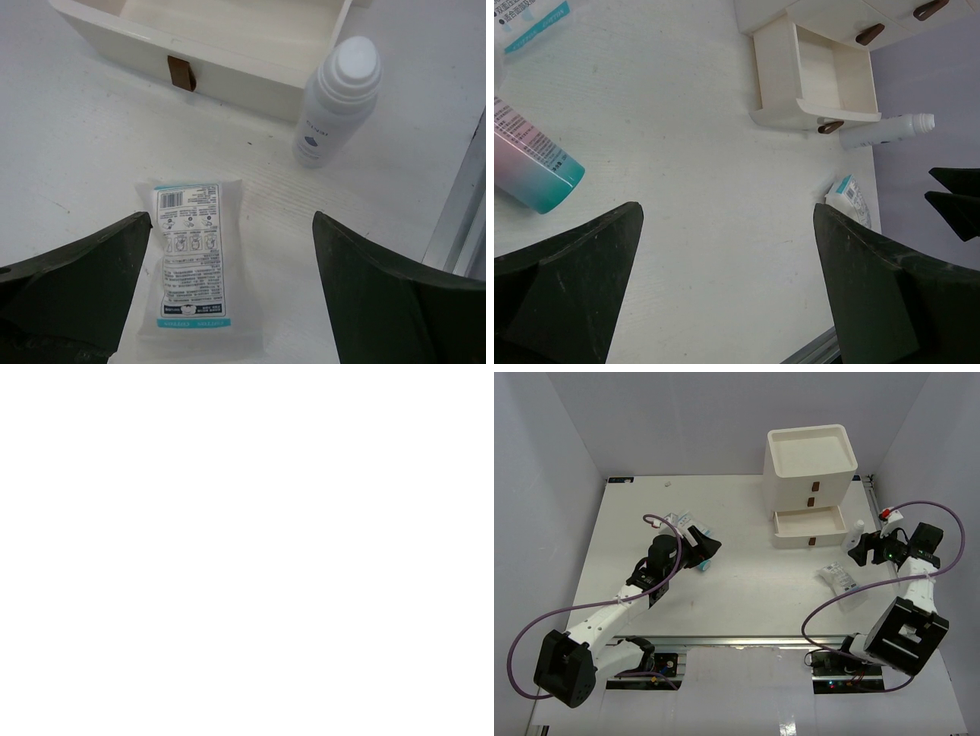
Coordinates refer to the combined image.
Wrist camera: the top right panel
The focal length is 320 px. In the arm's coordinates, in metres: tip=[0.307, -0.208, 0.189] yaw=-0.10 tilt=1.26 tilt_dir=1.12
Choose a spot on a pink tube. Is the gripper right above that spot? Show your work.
Pink tube: pixel (526, 167)
Where the gripper would land: (584, 224)
Offset right in the image ≈ -0.056 m
Offset up in the image ≈ 0.032 m
Image right, in the arm's axes = (cos(yaw), sin(yaw)) = (cos(-0.10), sin(-0.10)) = (0.995, -0.100)
Image up, in the arm's axes = (-sin(yaw), cos(yaw)) = (0.100, 0.995)
Move = offset right × image right + offset up × image up = -0.056 × (0.995, -0.100) + 0.032 × (0.100, 0.995) = (-0.053, 0.037) m
Target = tip + move = (0.307, -0.208) + (-0.053, 0.037) = (0.254, -0.171) m
Length of the move = √((-0.053)² + 0.037²) = 0.065 m
Lined up (within 0.02 m)? 0.065 ≥ 0.02, so no
